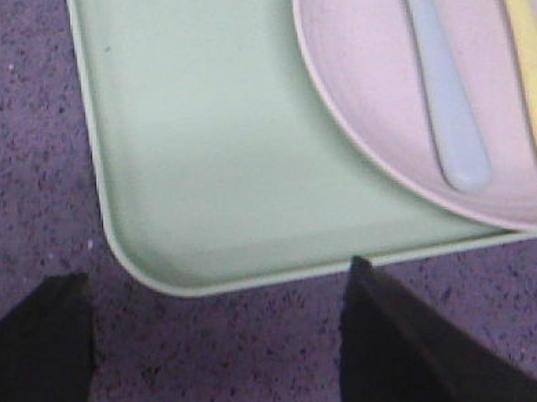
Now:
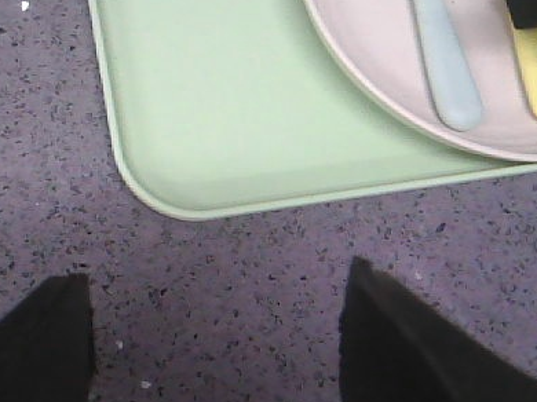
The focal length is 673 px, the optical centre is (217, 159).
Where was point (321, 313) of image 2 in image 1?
[321, 389]
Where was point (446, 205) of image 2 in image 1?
[453, 270]
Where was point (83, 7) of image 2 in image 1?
[77, 66]
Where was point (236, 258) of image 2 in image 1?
[233, 332]
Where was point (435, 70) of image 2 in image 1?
[441, 129]
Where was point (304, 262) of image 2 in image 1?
[304, 334]
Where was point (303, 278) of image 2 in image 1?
[303, 352]
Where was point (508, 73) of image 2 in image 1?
[518, 128]
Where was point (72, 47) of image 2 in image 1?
[65, 109]
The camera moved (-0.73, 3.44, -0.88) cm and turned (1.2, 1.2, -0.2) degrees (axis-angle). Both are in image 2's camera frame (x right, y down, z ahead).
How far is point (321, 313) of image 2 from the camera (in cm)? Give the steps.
Same point in image 1: (321, 389)
Lens distortion: small
Corrected for the turn = (321, 389) rotated by (-1.2, -1.2, 0.2) degrees = (306, 404)
Parallax in y = 404 - 313 = 91 px
Pixels from centre = 404 - 159 = 245 px
Depth = (focal length * move down - pixels from centre * move ahead) / parallax = (673 * 3.44 - 245 * (-0.88)) / 91 = (2315.12 - (-215.6)) / 91 = 2530.72 / 91 = 27.8 cm
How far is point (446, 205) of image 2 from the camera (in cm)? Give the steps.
Same point in image 1: (453, 270)
Lens distortion: small
Corrected for the turn = (453, 270) rotated by (-1.2, -1.2, 0.2) degrees = (438, 284)
Parallax in y = 284 - 205 = 79 px
Pixels from centre = 284 - 159 = 125 px
Depth = (focal length * move down - pixels from centre * move ahead) / parallax = (673 * 3.44 - 125 * (-0.88)) / 79 = (2315.12 - (-110)) / 79 = 2425.12 / 79 = 30.7 cm
